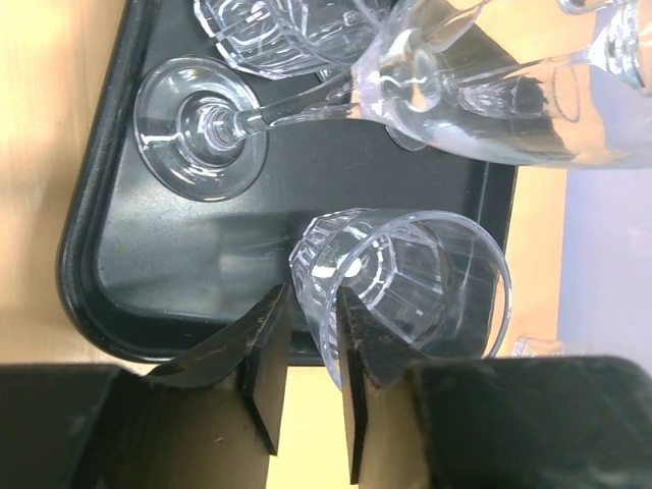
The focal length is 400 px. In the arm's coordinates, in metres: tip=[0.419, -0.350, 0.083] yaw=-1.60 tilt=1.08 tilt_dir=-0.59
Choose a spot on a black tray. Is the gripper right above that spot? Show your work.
Black tray: at (159, 269)
Going straight down, the gripper lands at: (224, 280)
Gap right in the picture ~ -0.032 m
Gap up in the picture ~ 0.008 m
Picture right, in the arm's axes = (cos(yaw), sin(yaw)) = (cos(-1.60), sin(-1.60)) = (-0.029, -1.000)
Picture up, in the arm's axes = (-sin(yaw), cos(yaw)) = (1.000, -0.029)
Move = gap right * picture right + gap up * picture up = -0.032 * (-0.029, -1.000) + 0.008 * (1.000, -0.029) = (0.009, 0.032) m
Target = tip + move = (0.419, -0.350) + (0.009, 0.032) = (0.428, -0.318) m
Distance to move = sqrt(0.009**2 + 0.032**2) = 0.033 m
Lined up (within 0.02 m)? 0.033 >= 0.02, so no
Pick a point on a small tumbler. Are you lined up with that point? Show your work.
Small tumbler: at (429, 272)
Going straight down, the gripper lands at: (224, 280)
Gap right in the picture ~ 0.068 m
Gap up in the picture ~ 0.004 m
Picture right, in the arm's axes = (cos(yaw), sin(yaw)) = (cos(-1.60), sin(-1.60)) = (-0.029, -1.000)
Picture up, in the arm's axes = (-sin(yaw), cos(yaw)) = (1.000, -0.029)
Move = gap right * picture right + gap up * picture up = 0.068 * (-0.029, -1.000) + 0.004 * (1.000, -0.029) = (0.002, -0.068) m
Target = tip + move = (0.419, -0.350) + (0.002, -0.068) = (0.421, -0.418) m
Distance to move = sqrt(0.002**2 + (-0.068)**2) = 0.068 m
Lined up (within 0.02 m)? 0.068 >= 0.02, so no
